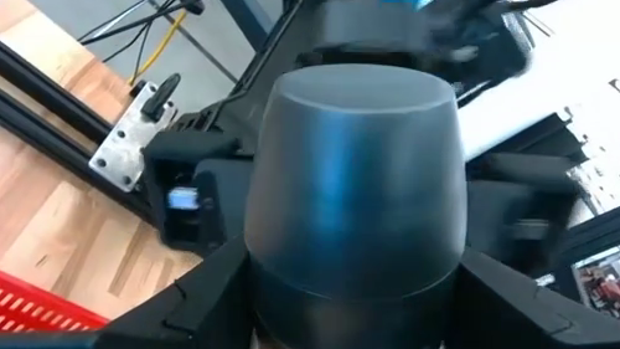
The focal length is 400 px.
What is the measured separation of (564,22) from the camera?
3.217m

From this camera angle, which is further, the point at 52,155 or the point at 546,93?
the point at 546,93

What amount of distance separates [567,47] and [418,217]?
3898 mm

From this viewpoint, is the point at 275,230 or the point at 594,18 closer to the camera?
the point at 275,230

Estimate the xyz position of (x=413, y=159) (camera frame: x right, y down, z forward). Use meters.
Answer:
(0.019, -0.003, 0.074)

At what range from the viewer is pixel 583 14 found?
3145 millimetres

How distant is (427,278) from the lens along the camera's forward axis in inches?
3.15

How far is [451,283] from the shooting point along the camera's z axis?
85mm

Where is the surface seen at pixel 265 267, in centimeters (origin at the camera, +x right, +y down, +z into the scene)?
(-0.9, 2.0, 8.6)

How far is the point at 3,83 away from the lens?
18.98 inches

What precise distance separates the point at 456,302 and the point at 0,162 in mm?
477

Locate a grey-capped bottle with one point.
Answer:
(352, 189)

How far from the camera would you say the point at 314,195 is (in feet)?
0.248

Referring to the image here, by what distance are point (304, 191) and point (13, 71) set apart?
564 mm

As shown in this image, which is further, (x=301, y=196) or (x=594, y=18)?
(x=594, y=18)

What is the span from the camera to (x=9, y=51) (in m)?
0.494

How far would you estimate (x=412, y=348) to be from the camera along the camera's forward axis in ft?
0.286

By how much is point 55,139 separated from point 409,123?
49.7 centimetres
